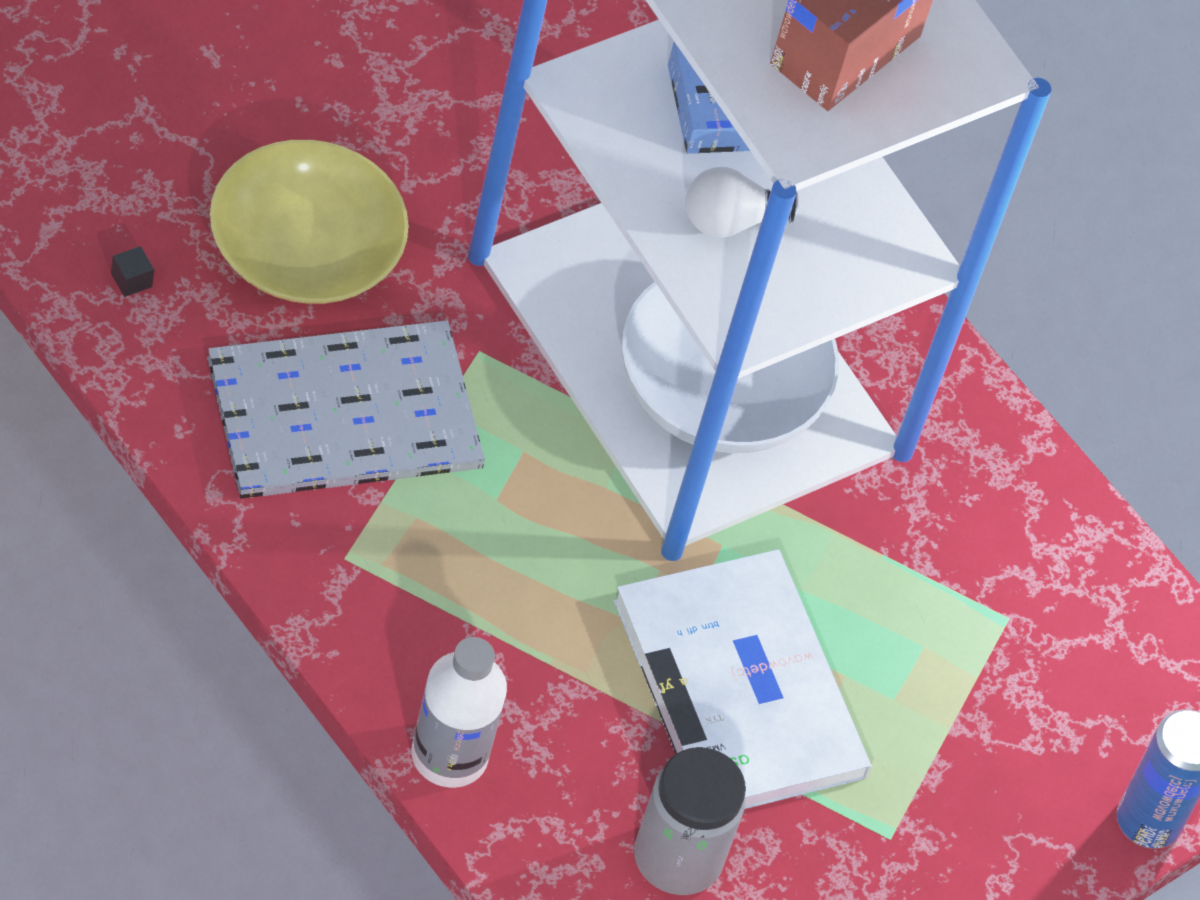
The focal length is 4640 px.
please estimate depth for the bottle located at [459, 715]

346 centimeters

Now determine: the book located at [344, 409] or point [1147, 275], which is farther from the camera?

point [1147, 275]

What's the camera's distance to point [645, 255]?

354 centimeters

